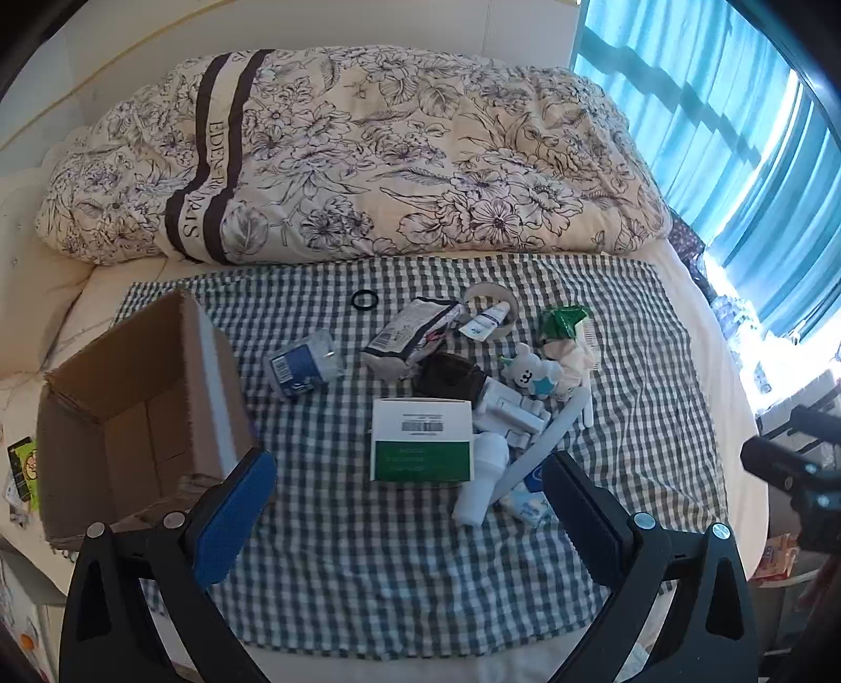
1. To tow the crumpled blue-labelled bottle seen at <305, 363> over to the white bottle seen at <481, 486>, which way should the robot drag it, left or right?
1) right 2) left
1)
2. For an arm entering from the right edge of the camera's view, which of the white bottle seen at <481, 486> or the crumpled blue-labelled bottle seen at <305, 363> is first in line?
1) the white bottle 2) the crumpled blue-labelled bottle
1)
